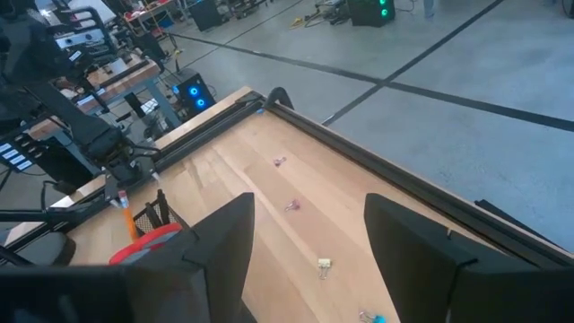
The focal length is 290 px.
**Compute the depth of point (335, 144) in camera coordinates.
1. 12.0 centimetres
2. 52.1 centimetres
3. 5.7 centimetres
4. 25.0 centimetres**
2

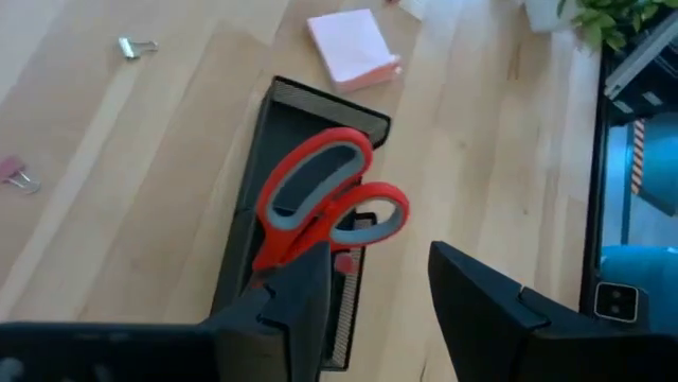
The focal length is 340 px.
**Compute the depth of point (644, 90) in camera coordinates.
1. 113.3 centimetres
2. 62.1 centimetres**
2

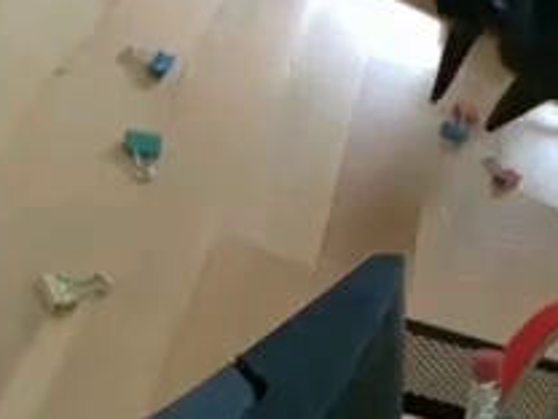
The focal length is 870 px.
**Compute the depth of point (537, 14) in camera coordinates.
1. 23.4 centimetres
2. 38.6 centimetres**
2

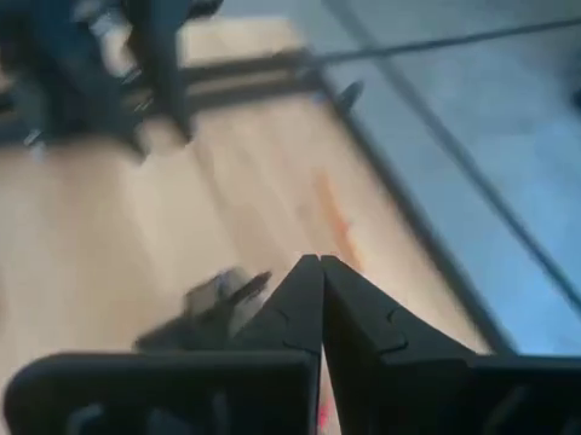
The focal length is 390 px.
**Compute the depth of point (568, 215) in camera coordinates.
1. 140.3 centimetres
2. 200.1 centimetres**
2

